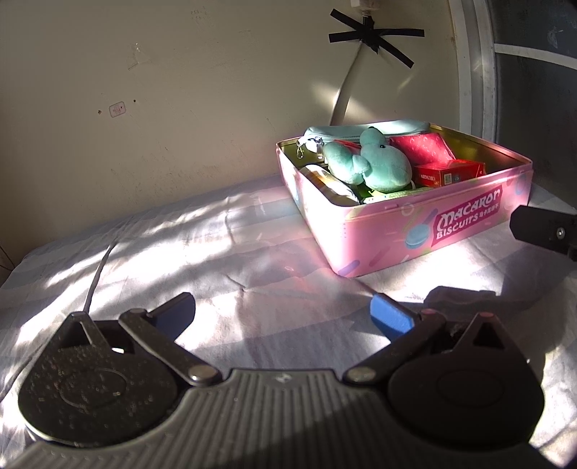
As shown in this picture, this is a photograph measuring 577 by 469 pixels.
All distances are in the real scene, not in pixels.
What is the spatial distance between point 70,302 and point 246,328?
273mm

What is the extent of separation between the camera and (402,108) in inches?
19.95

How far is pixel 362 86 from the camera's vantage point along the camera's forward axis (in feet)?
1.54

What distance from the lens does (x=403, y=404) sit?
1.80 inches

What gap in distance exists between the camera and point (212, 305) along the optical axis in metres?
0.25

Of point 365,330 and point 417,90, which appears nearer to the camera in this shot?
point 365,330

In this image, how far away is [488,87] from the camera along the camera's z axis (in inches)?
16.95

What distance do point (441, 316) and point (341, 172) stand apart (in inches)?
9.89

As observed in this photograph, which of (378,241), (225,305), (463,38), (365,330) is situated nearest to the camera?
(365,330)

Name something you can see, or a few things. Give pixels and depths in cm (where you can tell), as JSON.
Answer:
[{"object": "pink tin", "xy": [414, 231], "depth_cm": 22.6}, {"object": "wall", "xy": [180, 90], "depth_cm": 41.5}, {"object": "taped cable", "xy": [371, 34]}]

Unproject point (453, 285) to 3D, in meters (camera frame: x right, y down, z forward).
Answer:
(0.155, 0.048, 0.204)

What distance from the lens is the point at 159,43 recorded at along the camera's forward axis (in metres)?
0.36

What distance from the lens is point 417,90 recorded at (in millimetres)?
487

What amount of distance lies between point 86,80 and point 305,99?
436 mm

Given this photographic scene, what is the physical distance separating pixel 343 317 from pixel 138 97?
487 millimetres

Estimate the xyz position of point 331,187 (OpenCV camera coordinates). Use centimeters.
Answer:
(5.6, -5.0, 29.2)

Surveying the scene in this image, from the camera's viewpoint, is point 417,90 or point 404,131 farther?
point 417,90

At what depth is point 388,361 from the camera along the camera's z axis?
0.06 m
